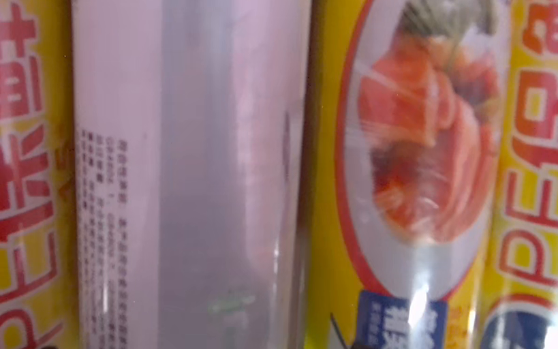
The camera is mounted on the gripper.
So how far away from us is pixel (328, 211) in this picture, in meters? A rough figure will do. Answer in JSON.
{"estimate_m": 0.10}
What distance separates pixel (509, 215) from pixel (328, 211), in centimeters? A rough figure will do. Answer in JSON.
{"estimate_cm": 4}
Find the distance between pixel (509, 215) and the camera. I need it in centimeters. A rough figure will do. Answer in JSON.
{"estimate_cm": 11}
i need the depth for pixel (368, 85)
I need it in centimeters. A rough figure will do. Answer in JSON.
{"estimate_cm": 9}
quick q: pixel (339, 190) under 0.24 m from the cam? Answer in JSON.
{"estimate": true}
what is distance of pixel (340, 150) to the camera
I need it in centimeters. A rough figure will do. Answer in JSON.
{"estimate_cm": 10}
